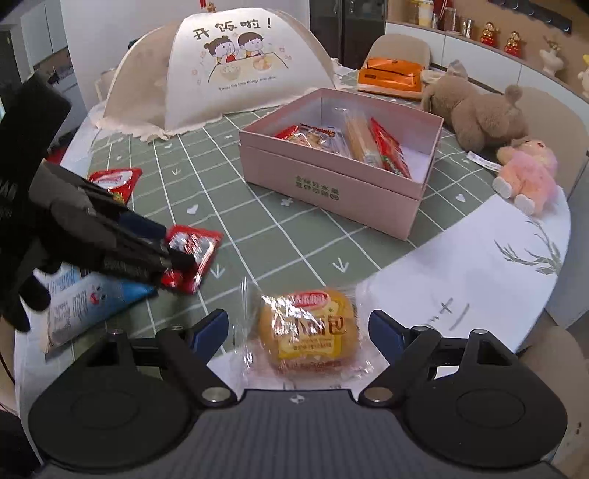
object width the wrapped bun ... 0.066 m
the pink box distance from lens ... 0.258 m
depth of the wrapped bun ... 0.167 m
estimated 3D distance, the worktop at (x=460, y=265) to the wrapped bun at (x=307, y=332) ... 0.169 m
